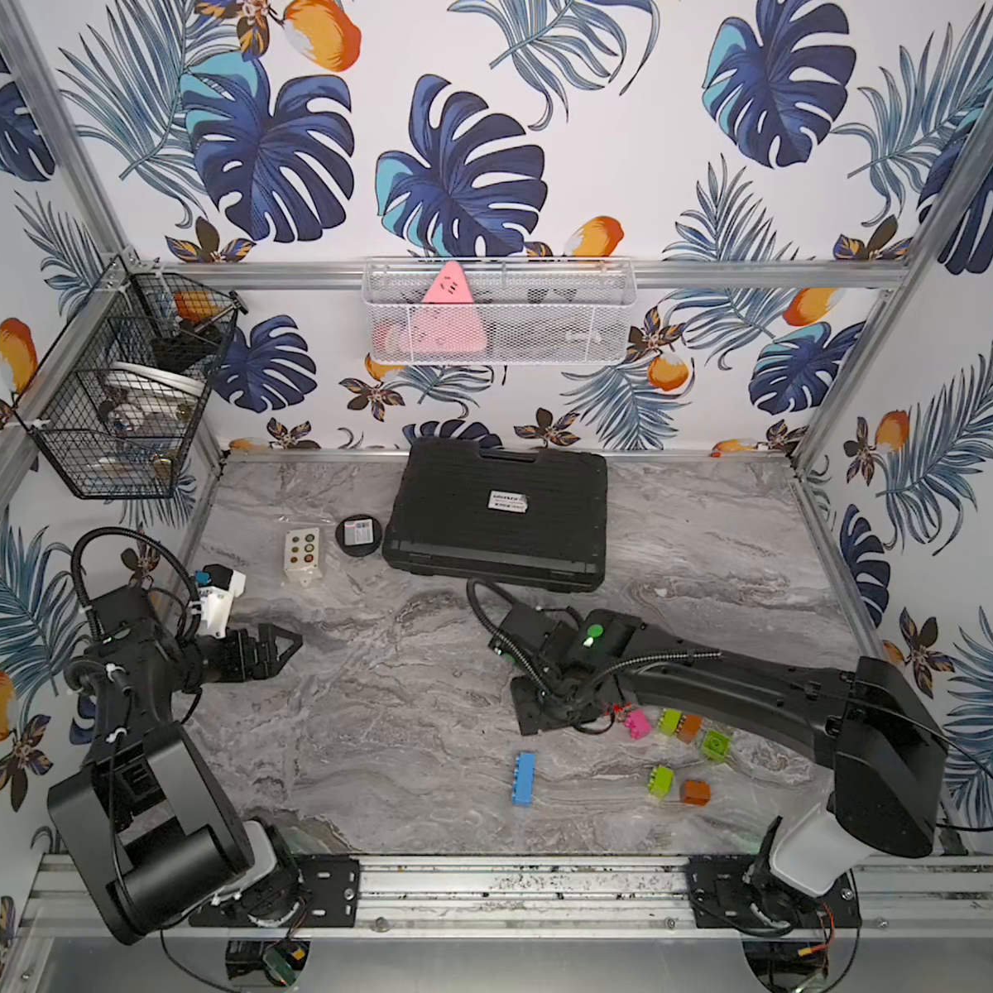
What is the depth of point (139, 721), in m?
0.481
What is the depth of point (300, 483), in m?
1.203
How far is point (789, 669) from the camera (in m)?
0.498
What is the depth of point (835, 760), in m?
0.435
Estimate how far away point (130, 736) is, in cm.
46.4
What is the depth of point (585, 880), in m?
0.775
